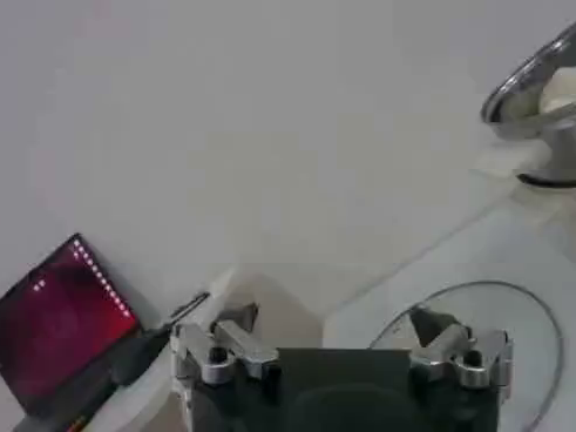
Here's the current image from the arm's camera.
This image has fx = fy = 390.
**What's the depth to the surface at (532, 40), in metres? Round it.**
0.58 metres.

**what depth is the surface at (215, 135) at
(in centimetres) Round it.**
I'd estimate 71 centimetres.

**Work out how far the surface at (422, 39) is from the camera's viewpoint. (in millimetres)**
Depth: 600 millimetres.

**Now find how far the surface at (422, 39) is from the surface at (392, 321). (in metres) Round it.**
Roughly 0.45 metres in a straight line.

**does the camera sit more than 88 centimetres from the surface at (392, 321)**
Nope.

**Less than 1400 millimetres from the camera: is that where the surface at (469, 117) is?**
Yep.

